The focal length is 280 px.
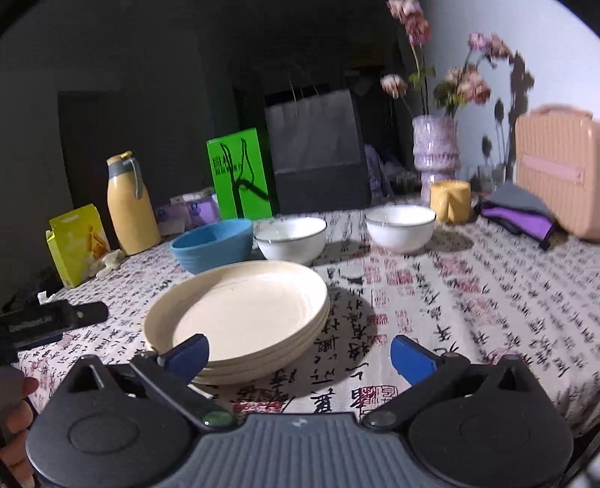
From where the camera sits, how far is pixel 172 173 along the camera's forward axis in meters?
2.94

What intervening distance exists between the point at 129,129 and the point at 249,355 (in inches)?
146.54

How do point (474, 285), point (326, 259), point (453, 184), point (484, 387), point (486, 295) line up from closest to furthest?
point (484, 387) < point (486, 295) < point (474, 285) < point (326, 259) < point (453, 184)

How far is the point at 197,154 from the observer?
2.86 m

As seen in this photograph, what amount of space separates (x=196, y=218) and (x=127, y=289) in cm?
46.9

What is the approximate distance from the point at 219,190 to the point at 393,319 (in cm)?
72.8

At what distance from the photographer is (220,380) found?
8.18 inches

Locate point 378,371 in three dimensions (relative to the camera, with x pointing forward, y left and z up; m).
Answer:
(0.220, -0.067, -0.085)

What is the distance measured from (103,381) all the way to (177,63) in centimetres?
366.3

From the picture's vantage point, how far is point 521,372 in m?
0.07

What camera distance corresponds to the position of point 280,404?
0.20m

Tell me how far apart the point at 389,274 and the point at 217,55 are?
3798 mm

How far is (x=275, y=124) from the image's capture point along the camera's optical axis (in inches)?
28.57

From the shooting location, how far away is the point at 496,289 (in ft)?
0.94

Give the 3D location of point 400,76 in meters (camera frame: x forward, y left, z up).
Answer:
(2.045, -0.946, 1.847)

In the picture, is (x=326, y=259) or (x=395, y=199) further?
(x=395, y=199)

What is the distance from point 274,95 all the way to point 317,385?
492.8 cm

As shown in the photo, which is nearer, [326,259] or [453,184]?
[326,259]

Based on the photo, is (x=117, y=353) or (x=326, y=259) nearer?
(x=117, y=353)

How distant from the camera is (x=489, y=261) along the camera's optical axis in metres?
0.35

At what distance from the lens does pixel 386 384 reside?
0.20 meters

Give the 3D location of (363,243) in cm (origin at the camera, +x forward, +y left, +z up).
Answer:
(50.3, -11.5, 5.1)

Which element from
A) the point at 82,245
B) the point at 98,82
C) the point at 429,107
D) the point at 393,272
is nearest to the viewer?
the point at 393,272
